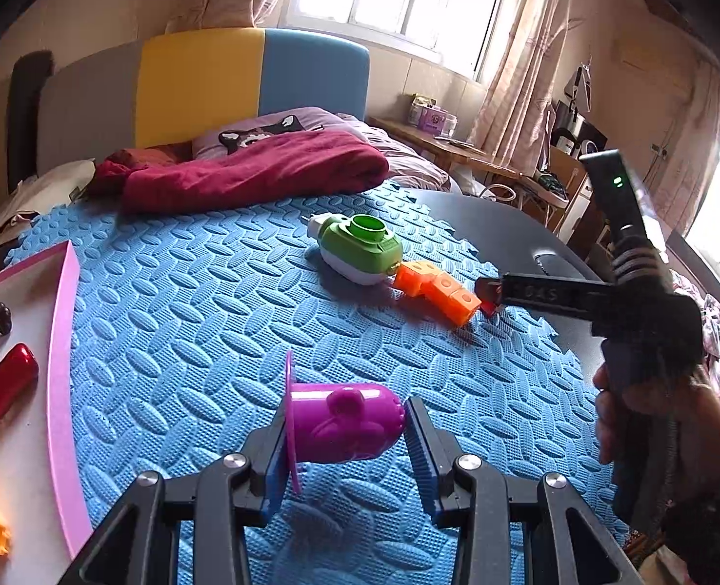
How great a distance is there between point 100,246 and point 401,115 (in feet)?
4.71

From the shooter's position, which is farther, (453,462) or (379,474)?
(379,474)

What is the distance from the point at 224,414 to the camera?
0.422 ft

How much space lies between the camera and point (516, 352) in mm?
219

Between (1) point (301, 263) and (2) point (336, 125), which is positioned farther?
(2) point (336, 125)

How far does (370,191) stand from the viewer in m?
0.40

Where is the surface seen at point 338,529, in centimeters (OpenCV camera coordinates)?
(-0.8, 10.1, 9.9)

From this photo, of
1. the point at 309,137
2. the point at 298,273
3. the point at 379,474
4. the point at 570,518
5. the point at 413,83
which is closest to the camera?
the point at 570,518

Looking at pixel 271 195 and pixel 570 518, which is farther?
pixel 271 195

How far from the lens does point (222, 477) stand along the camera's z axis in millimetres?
59

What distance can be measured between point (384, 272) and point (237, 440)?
5.88 inches

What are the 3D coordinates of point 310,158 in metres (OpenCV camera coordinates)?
(-0.055, -0.155, 0.317)

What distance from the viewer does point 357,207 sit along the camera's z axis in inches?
13.70

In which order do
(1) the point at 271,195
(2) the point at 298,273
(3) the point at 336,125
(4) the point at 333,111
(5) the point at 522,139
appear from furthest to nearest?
1. (5) the point at 522,139
2. (4) the point at 333,111
3. (3) the point at 336,125
4. (1) the point at 271,195
5. (2) the point at 298,273

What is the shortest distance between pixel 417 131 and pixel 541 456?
126.4 centimetres

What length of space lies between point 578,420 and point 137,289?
1.155 ft

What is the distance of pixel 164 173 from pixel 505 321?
35.7cm

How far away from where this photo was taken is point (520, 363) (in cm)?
20.8

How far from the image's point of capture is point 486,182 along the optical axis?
1.19 meters

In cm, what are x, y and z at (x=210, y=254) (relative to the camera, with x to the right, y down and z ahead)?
(-12.0, -3.3, 22.0)

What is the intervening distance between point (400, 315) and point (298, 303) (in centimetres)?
7.3

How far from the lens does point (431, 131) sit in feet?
4.03

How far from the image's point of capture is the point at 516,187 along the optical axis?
155.6 centimetres
